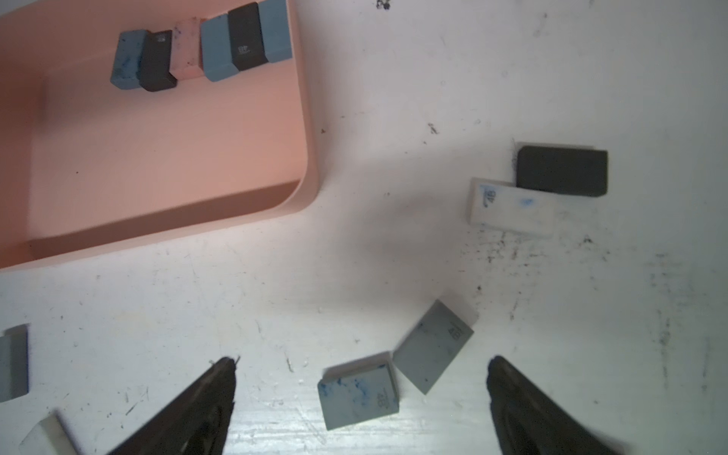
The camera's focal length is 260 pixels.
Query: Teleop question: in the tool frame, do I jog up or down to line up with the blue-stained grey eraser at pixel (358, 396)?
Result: down
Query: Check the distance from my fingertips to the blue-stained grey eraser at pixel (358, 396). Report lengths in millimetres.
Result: 70
